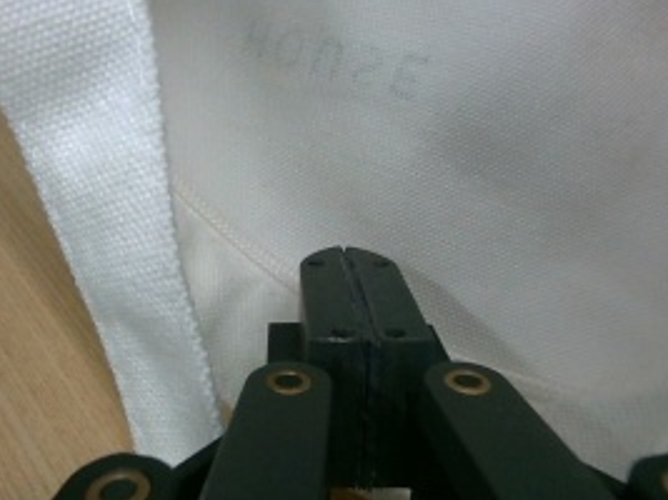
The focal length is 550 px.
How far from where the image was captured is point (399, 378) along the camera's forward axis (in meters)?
0.08

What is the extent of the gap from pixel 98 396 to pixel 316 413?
6.6 cm

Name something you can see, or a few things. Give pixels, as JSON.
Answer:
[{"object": "white strap", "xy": [106, 211]}]

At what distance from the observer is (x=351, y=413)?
0.256ft

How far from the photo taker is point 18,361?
113 mm

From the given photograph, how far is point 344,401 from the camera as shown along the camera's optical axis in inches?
3.07

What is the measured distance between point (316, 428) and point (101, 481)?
0.02 m

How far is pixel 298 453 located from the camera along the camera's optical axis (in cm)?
5.7

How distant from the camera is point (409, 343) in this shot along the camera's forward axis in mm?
78

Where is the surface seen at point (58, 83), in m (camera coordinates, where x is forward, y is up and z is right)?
(0.060, 0.019, -0.031)

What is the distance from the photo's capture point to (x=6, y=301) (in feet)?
0.40

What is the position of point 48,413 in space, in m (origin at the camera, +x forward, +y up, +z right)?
(0.107, -0.034, -0.059)

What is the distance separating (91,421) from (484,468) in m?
0.08

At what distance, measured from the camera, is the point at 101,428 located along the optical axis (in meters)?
0.11
